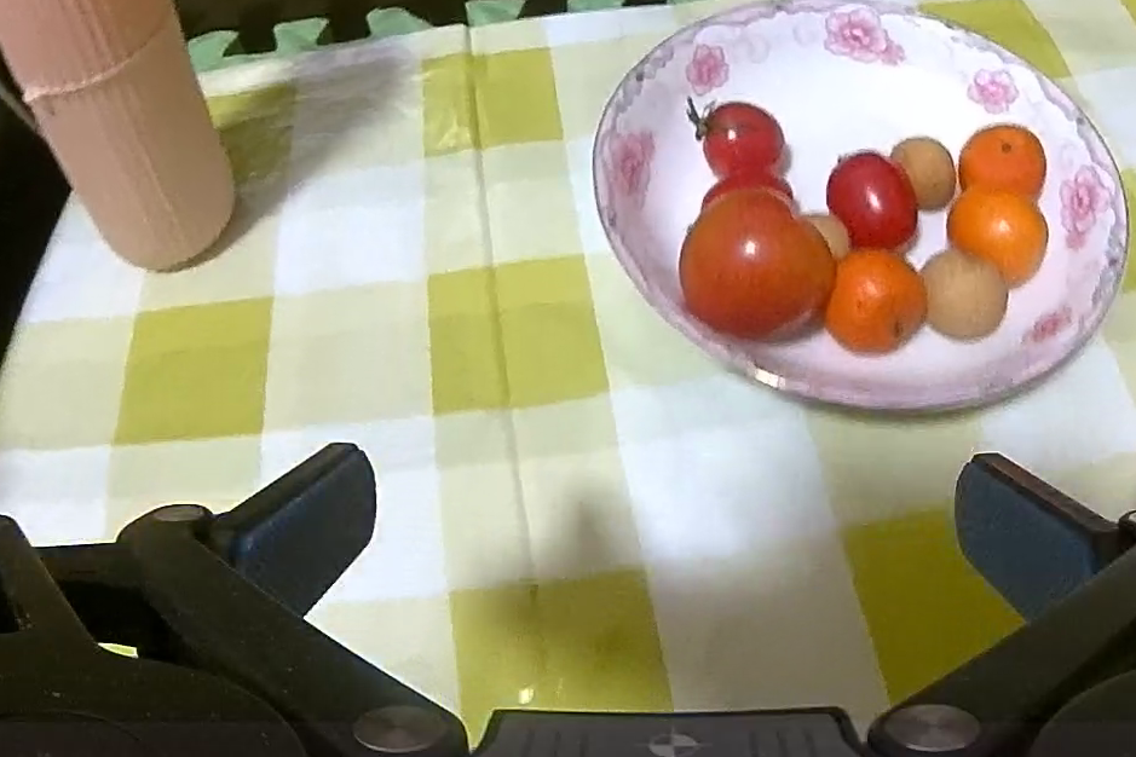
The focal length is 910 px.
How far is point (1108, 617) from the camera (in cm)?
7.4
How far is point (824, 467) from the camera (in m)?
0.26
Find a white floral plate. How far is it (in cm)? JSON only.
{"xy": [852, 76], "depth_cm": 35.1}
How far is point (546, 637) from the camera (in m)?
0.23
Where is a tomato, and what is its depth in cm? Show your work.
Pixel: (757, 272)
Opposite edges: (687, 233), (824, 301)
Size in pixels = sqrt((824 - 687)^2 + (301 - 233)^2) = 153 px
Real size: about 4.4 cm
Depth = focal length * real size / size in pixels = 910 * 4.4 / 153 = 26.2 cm
